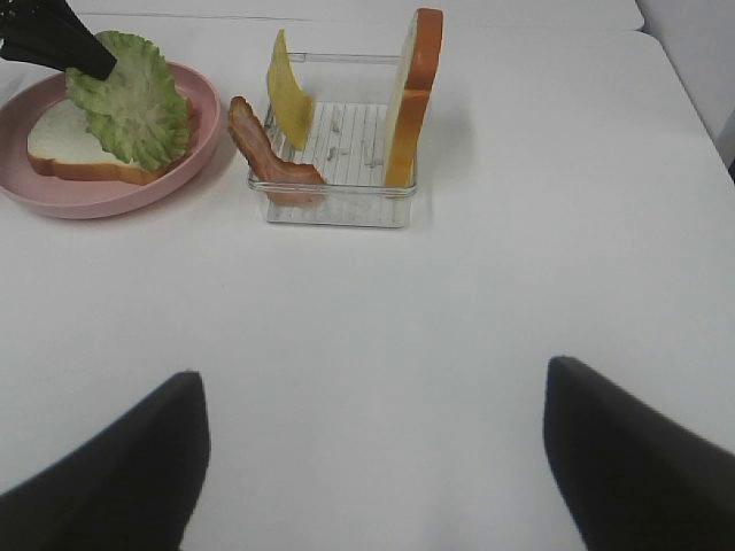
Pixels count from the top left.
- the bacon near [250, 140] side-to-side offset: left by 8 cm
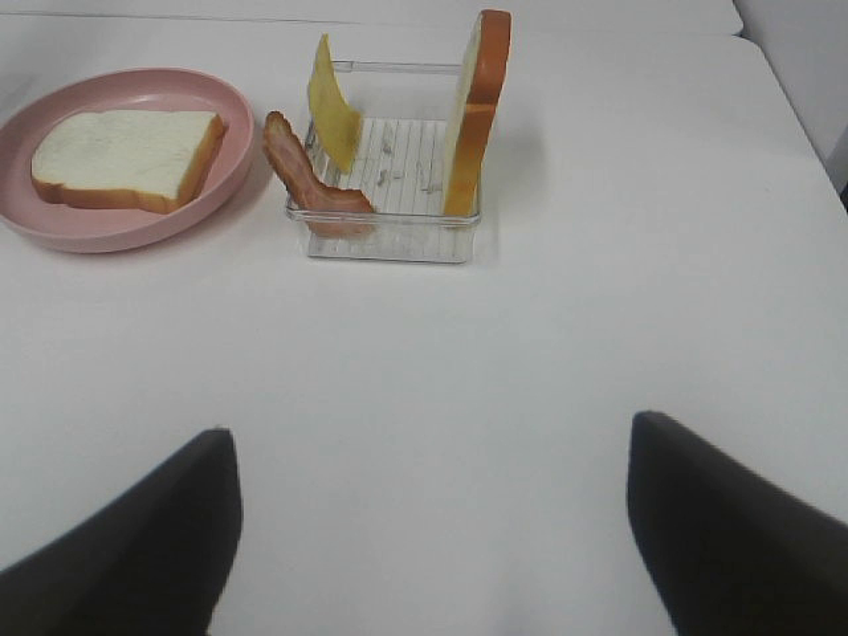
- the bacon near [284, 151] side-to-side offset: left by 8 cm
